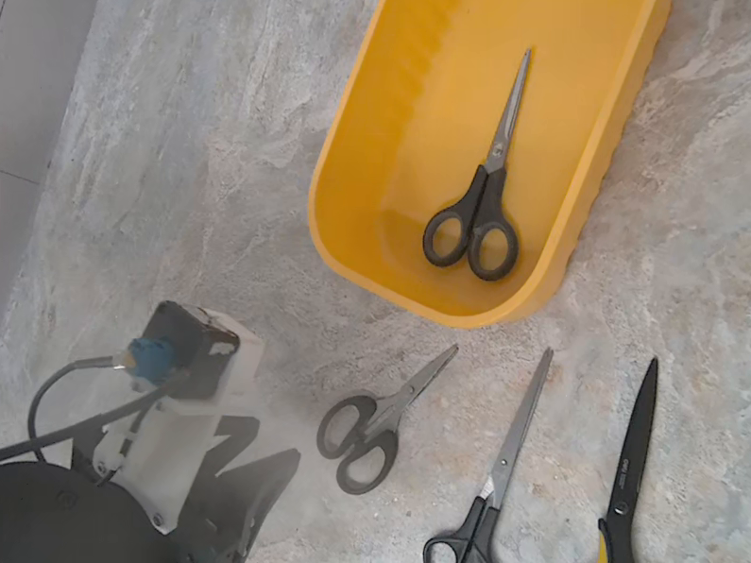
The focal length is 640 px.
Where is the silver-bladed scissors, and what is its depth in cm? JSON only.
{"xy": [371, 434], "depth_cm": 43.7}
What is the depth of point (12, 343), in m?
0.664
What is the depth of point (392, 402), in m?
0.433
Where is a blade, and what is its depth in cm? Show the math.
Position in the image: (528, 401)
Edges: (488, 504), (549, 366)
Apparent size = √((549 - 488)² + (504 - 366)²) = 151 px
Physical size ≈ 8.6 cm
Distance = focal length × physical size / apparent size = 640 × 8.6 / 151 = 36.5 cm
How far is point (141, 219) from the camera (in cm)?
59.7
